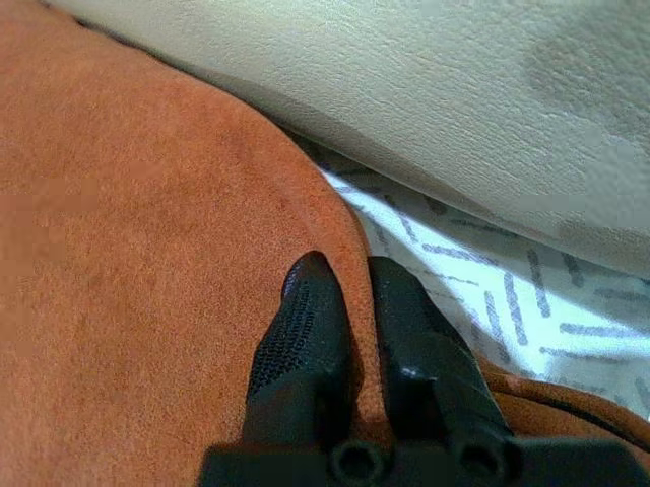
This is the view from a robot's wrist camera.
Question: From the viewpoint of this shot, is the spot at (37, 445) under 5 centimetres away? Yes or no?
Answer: No.

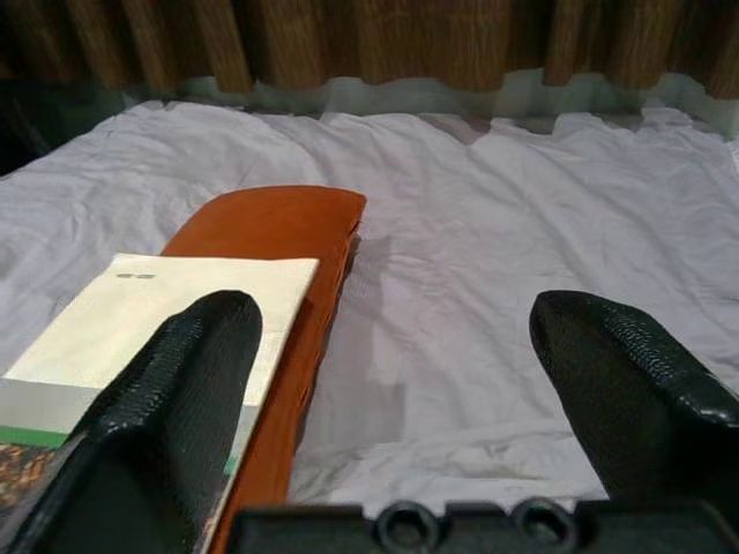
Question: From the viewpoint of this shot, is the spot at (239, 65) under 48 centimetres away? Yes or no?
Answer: No.

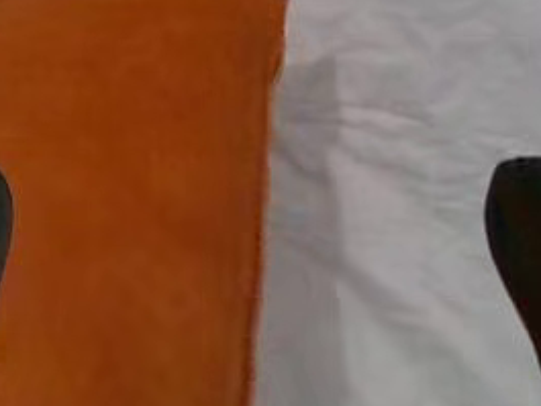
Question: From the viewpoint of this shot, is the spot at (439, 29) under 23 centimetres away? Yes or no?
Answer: No.

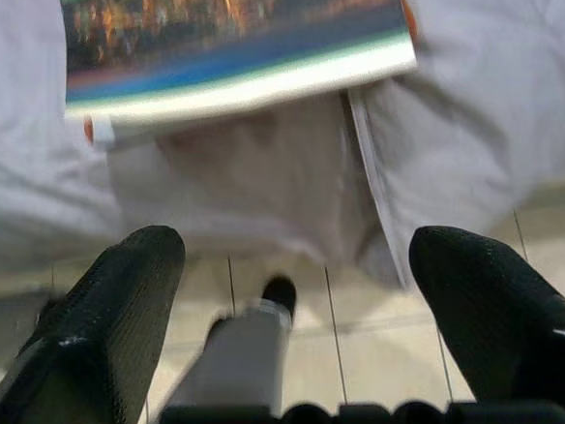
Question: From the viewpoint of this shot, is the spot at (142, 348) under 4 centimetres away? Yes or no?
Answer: No.

